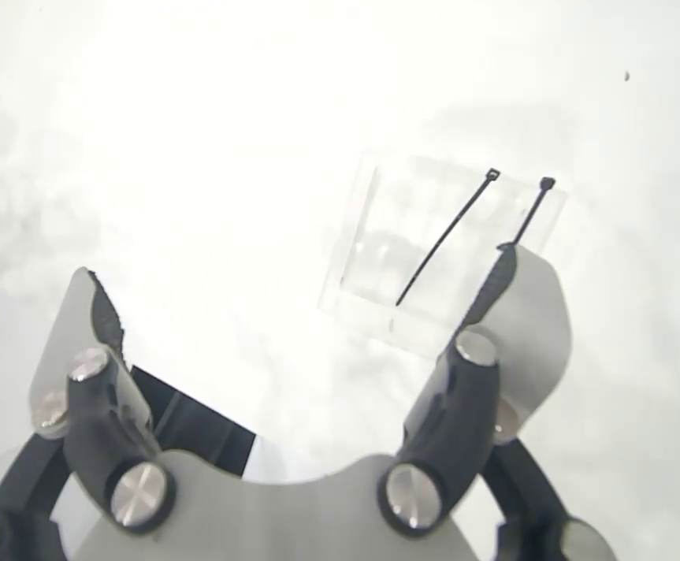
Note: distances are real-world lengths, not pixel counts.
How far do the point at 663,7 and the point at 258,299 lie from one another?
10.33 inches

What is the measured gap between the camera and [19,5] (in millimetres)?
251

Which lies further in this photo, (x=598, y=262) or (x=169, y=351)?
(x=169, y=351)

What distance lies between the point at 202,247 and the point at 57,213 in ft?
0.535

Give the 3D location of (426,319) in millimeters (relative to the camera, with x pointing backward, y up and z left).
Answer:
(-232, -22, -53)

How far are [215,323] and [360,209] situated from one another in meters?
0.142

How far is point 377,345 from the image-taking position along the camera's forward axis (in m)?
0.243

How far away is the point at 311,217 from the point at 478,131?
0.108 m

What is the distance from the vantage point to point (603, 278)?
0.673ft

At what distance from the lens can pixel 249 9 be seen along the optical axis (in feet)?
0.707

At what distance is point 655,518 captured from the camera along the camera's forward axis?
22.7cm

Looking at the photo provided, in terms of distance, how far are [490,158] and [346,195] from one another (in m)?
0.082

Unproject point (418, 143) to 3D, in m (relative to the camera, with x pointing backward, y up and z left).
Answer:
(-0.212, 0.083, -0.046)

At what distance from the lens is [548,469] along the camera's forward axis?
0.235 meters

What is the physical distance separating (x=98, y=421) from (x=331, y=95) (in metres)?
0.217

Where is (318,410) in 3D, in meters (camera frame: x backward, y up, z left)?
(-0.265, -0.092, 0.016)

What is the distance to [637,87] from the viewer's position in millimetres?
185

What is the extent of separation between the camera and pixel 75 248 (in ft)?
0.958

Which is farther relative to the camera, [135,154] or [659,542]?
[135,154]

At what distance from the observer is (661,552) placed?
0.755ft

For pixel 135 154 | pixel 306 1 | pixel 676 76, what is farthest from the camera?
pixel 135 154

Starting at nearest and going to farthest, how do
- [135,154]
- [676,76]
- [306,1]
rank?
1. [676,76]
2. [306,1]
3. [135,154]

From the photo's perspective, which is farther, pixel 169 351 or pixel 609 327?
pixel 169 351
